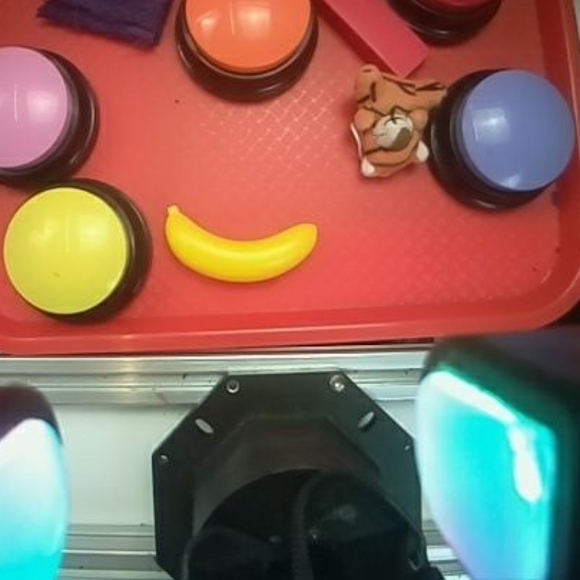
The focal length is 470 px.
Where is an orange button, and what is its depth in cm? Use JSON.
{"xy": [248, 15], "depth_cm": 25.7}
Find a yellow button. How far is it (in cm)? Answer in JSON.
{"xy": [69, 251], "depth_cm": 25.3}
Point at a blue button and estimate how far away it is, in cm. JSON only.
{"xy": [506, 132], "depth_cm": 25.8}
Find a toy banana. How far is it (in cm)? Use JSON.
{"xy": [241, 247], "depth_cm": 27.5}
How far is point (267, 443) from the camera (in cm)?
22.8
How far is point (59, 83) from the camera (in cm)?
26.1
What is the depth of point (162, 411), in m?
0.282
